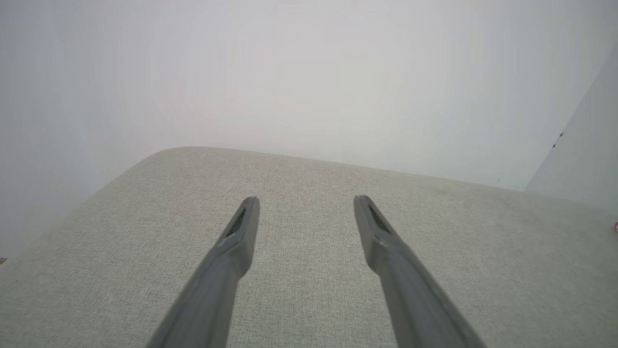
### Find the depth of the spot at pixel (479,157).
0.690 m.

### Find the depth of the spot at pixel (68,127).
0.670 m.

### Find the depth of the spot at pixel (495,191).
0.481 m.

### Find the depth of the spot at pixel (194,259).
0.249 m.

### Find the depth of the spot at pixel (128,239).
0.267 m.

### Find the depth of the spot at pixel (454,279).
0.259 m.

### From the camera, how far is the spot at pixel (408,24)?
0.521 m.

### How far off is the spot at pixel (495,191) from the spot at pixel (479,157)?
0.251 m.

